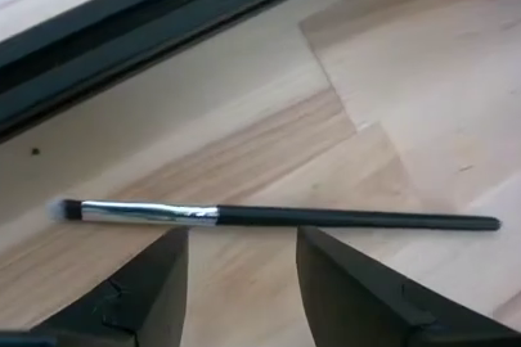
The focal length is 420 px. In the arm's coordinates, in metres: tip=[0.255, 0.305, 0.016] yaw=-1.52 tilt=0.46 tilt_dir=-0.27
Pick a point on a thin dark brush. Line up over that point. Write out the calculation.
Thin dark brush: at (282, 216)
Spot straight below the gripper: (226, 236)
Offset right in the image: about 0.018 m
Offset up in the image: about 0.006 m
Image right, in the arm's axes = (cos(yaw), sin(yaw)) = (cos(-1.52), sin(-1.52)) = (0.051, -0.999)
Image up, in the arm's axes = (-sin(yaw), cos(yaw)) = (0.999, 0.051)
Move = offset right * image right + offset up * image up = 0.018 * (0.051, -0.999) + 0.006 * (0.999, 0.051) = (0.007, -0.018) m
Target = tip + move = (0.255, 0.305) + (0.007, -0.018) = (0.262, 0.287) m
Distance to move = sqrt(0.007^2 + (-0.018)^2) = 0.019 m
Lined up already (within 0.02 m)? 0.019 < 0.02, so yes
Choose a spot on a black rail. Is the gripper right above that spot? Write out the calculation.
Black rail: at (50, 63)
Spot straight below the gripper: (226, 236)
Offset right in the image: about -0.053 m
Offset up in the image: about 0.050 m
Image right, in the arm's axes = (cos(yaw), sin(yaw)) = (cos(-1.52), sin(-1.52)) = (0.051, -0.999)
Image up, in the arm's axes = (-sin(yaw), cos(yaw)) = (0.999, 0.051)
Move = offset right * image right + offset up * image up = -0.053 * (0.051, -0.999) + 0.050 * (0.999, 0.051) = (0.047, 0.055) m
Target = tip + move = (0.255, 0.305) + (0.047, 0.055) = (0.302, 0.360) m
Distance to move = sqrt(0.047^2 + 0.055^2) = 0.072 m
Lined up (within 0.02 m)? 0.072 >= 0.02, so no
